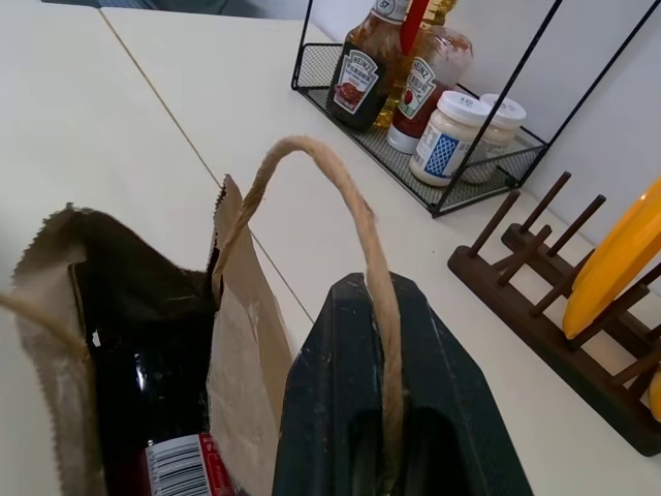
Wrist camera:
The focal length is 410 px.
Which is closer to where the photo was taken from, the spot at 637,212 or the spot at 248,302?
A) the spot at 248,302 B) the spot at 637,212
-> A
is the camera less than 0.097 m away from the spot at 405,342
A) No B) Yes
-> B
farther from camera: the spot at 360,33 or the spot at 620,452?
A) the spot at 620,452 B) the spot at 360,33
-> B
